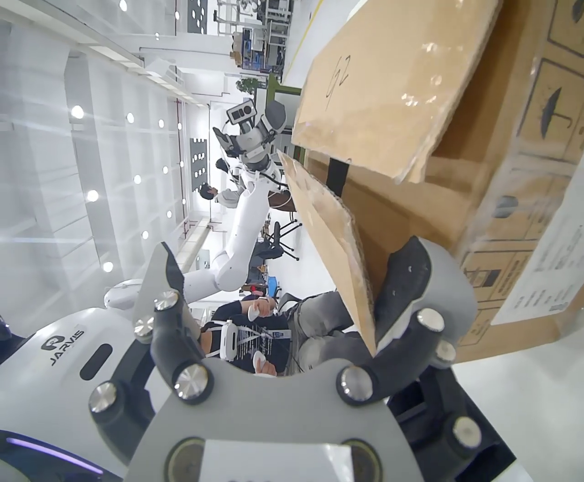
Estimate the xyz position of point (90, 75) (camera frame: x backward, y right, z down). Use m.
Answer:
(-3.719, -3.526, -2.962)

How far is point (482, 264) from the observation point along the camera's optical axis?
98mm

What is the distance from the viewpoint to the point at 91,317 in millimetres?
414

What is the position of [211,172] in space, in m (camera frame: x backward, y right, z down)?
(-6.681, -2.163, -1.925)

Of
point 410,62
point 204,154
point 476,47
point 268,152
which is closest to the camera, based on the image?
point 476,47

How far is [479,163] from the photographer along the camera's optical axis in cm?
7.7

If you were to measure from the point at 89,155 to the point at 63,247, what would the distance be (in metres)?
1.772

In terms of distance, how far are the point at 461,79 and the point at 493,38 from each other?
2.4 cm

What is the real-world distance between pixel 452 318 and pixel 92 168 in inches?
221.47

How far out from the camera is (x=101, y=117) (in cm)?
409.6

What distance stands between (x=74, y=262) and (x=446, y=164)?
18.519 ft

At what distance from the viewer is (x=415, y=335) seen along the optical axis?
0.066m

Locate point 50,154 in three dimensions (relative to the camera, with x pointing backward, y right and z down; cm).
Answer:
(-340.5, -384.6, -136.1)

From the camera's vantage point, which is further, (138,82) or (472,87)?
(138,82)

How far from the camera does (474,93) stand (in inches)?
3.05

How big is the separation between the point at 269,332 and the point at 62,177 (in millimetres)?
4798

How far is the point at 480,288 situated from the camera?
10.6 cm

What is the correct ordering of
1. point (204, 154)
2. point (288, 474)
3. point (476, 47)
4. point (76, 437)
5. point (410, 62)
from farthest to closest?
point (204, 154) > point (76, 437) > point (410, 62) > point (476, 47) > point (288, 474)

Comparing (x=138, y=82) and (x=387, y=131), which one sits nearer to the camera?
(x=387, y=131)

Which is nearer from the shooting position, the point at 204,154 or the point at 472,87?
the point at 472,87

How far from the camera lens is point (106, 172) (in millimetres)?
4361

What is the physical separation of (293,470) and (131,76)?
6.654 meters

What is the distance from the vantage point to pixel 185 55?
15.579 feet
